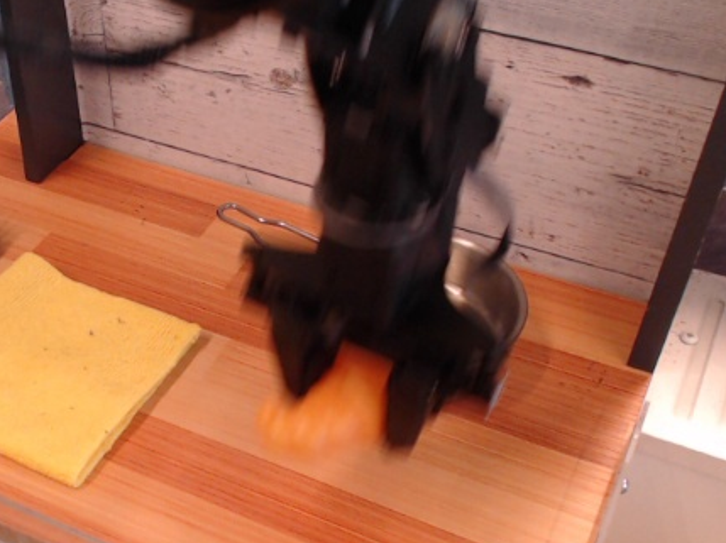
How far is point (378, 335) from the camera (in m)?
0.374
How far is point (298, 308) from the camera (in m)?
0.379
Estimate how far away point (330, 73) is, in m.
0.310
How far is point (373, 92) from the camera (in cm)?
30.8
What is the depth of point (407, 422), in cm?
37.3
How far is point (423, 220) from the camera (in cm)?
32.0
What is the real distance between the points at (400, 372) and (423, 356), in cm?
1.0
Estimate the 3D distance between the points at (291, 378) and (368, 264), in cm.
7.9
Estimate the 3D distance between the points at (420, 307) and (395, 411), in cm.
4.1
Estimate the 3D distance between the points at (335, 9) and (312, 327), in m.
0.167
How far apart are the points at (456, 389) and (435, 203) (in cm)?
7.1
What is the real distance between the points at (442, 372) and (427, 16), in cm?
14.3
